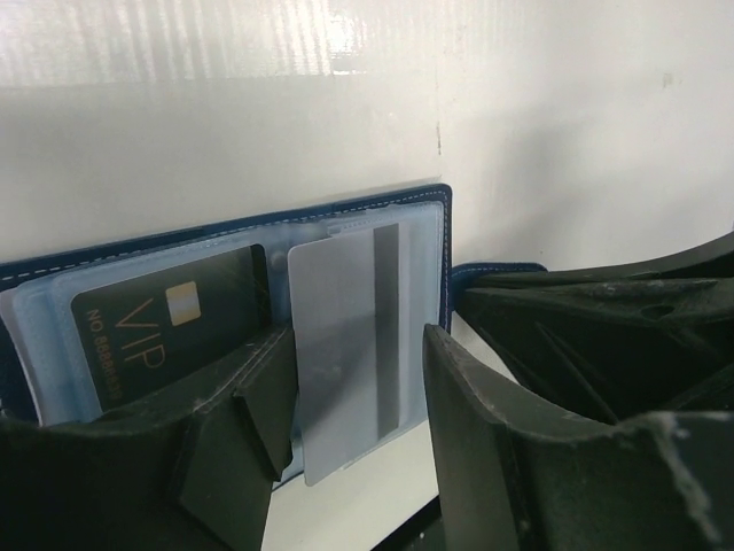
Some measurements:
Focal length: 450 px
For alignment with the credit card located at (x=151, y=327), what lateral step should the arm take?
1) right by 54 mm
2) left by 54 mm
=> 2
